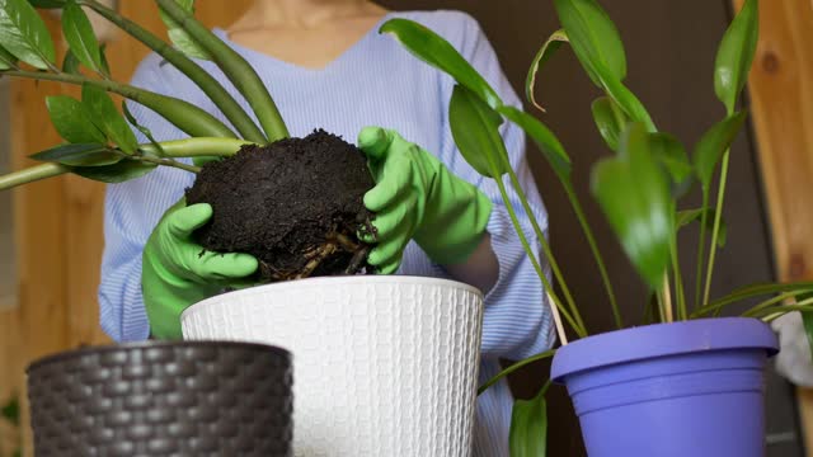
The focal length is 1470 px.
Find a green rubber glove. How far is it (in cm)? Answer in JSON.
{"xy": [419, 203], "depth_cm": 150.8}
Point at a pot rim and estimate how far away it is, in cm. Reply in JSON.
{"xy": [333, 283], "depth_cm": 121.6}
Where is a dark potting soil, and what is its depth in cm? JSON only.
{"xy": [288, 206], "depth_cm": 139.0}
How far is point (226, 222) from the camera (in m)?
1.396
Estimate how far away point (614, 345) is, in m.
1.293
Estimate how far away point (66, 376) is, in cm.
98.2
